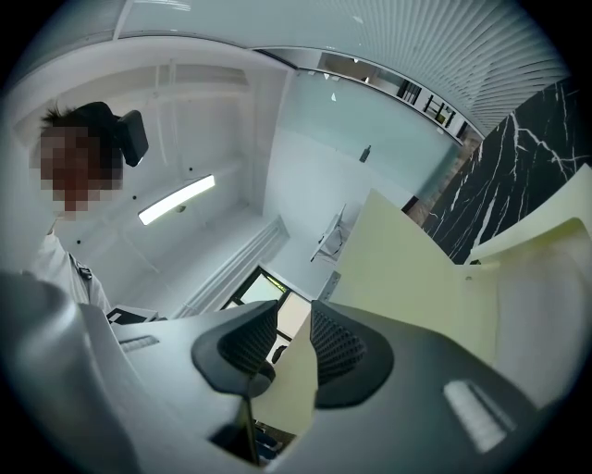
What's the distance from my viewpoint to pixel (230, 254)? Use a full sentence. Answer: The depth of pixel (230, 254) is 109.7 inches.
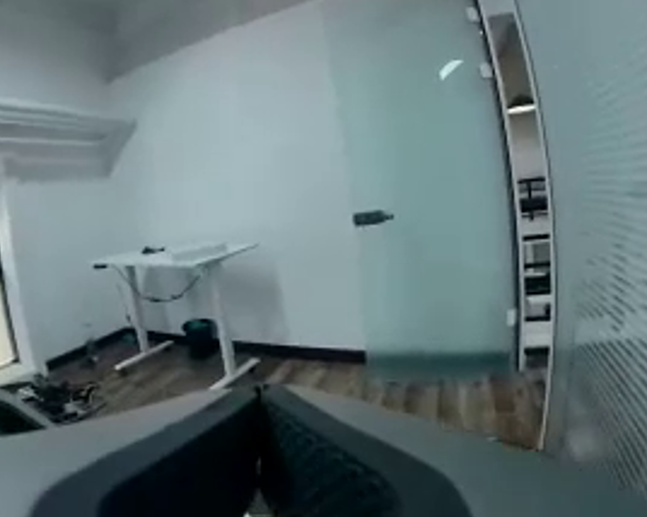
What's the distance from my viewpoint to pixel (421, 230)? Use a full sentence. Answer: The depth of pixel (421, 230) is 82.0 inches.
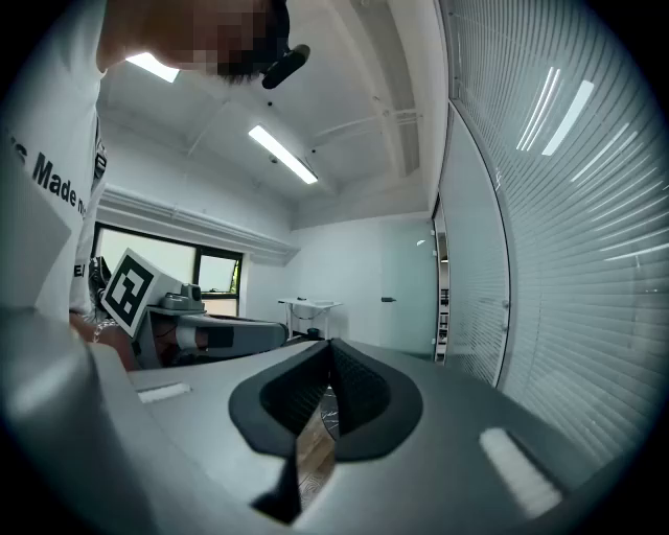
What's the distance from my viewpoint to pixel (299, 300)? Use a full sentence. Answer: The depth of pixel (299, 300) is 116.7 inches.
